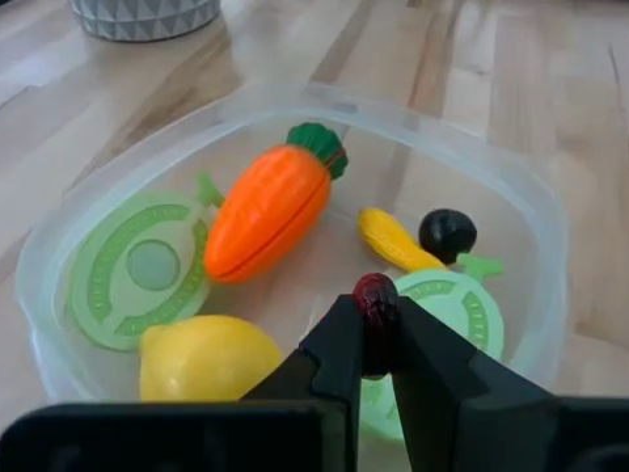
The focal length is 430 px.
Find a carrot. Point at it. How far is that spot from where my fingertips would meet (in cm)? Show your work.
Where the fingertips would meet: at (373, 314), depth: about 11.0 cm
Carrot: at (275, 201), depth: about 19.0 cm
Ahead = object depth - fingertip depth = 19.0 - 11.0 = 8.0 cm
Right of the fingertips: about -3.6 cm
Down from the fingertips: about -3.6 cm
Total distance = sqrt(ahead^2 + right^2 + down^2) = sqrt(8.0^2 + (-3.6)^2 + (-3.6)^2) = 9.5 cm
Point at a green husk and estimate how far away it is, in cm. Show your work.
Position in the image: (311, 137)
Opposite edges: (295, 125), (346, 165)
Size in the image = sqrt((346 - 295)^2 + (165 - 125)^2) = 65 px
Physical size: about 3.3 cm
Depth = focal length * physical size / size in the image = 430 * 3.3 / 65 = 21.8 cm
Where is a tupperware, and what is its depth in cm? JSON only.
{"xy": [425, 168], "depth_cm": 27.3}
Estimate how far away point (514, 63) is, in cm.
39.0
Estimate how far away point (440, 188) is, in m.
0.26
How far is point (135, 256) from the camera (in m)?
0.18
